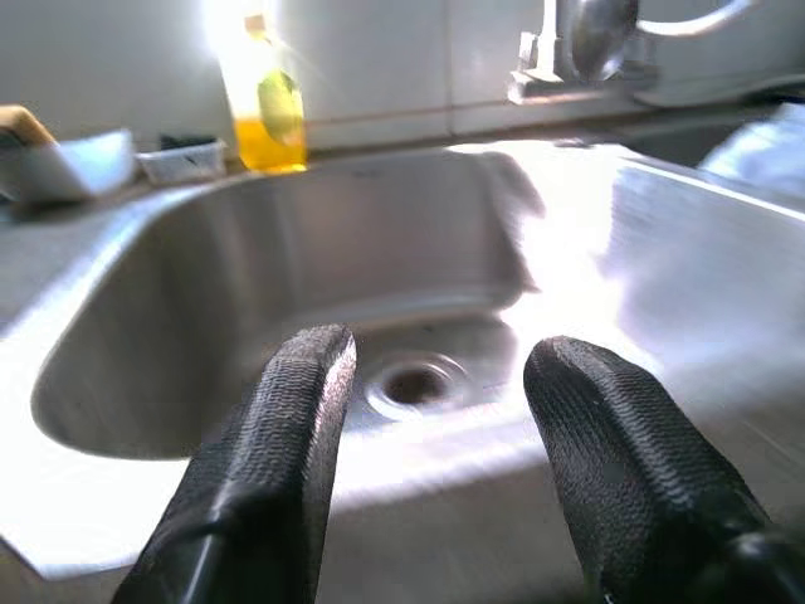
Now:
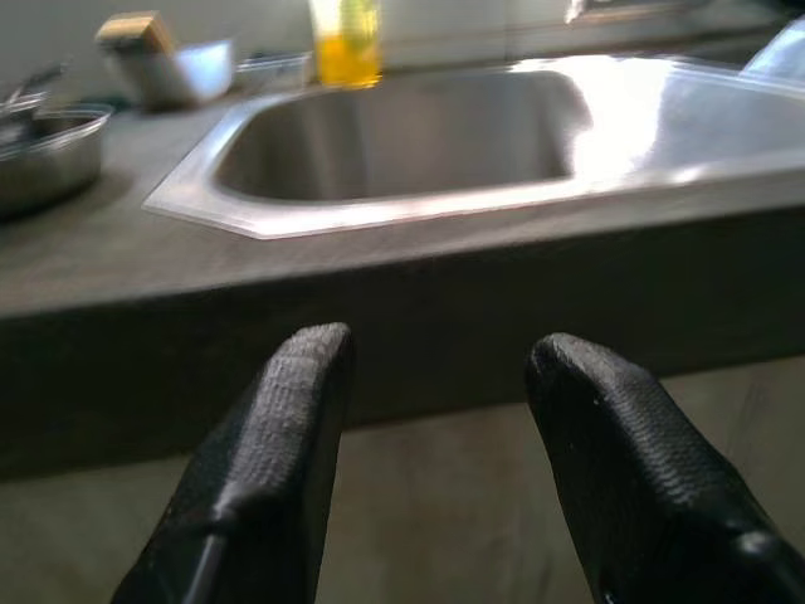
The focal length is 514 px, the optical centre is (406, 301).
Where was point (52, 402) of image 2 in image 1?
out of view
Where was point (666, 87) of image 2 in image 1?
[618, 180]
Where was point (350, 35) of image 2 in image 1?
[271, 118]
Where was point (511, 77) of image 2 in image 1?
[452, 158]
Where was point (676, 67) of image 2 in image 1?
[627, 159]
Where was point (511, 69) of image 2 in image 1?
[451, 150]
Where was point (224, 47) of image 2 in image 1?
[119, 137]
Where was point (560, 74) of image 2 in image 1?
[504, 155]
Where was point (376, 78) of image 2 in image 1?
[303, 163]
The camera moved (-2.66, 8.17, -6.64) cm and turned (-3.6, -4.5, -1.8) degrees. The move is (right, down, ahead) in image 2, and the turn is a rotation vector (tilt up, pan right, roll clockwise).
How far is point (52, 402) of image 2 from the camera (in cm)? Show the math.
In image 1: out of view, so can't triangulate
Depth by eye ≈ 18.3 cm
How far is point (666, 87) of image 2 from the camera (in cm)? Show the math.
In image 1: (618, 180)
Lens distortion: small
With the camera's turn undone = (618, 180) rotated by (3.6, 4.5, 1.8) degrees = (676, 148)
Disparity in y = 148 − 87 = 61 px
Pixels from centre = 148 − 301 = -153 px
Depth = (focal length × move down − pixels from centre × move ahead) / disparity = (514 × 8.17 − (-153) × (-6.64)) / 61 = (4199.38 − 1015.92) / 61 = 3183.46 / 61 = 52.2 cm
